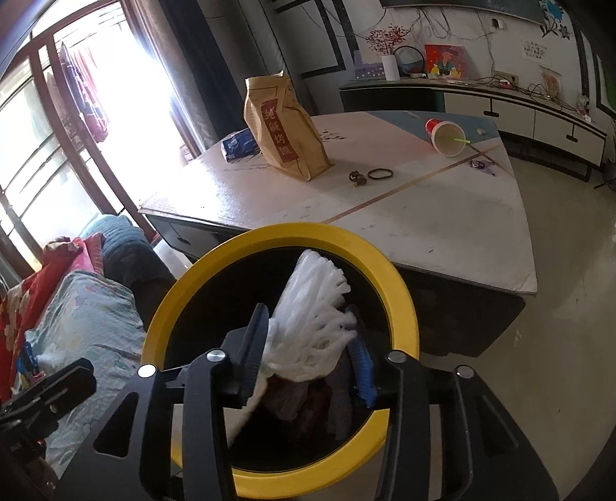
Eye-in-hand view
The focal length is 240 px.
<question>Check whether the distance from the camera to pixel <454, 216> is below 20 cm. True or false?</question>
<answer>False.</answer>
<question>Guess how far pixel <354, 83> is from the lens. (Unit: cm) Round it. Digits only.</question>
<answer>134</answer>
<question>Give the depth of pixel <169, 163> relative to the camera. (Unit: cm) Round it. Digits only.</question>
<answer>235</answer>
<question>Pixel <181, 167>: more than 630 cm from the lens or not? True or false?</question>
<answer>False.</answer>
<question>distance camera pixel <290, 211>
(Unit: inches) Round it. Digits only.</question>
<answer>17</answer>
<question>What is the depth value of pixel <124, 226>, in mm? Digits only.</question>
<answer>755</answer>
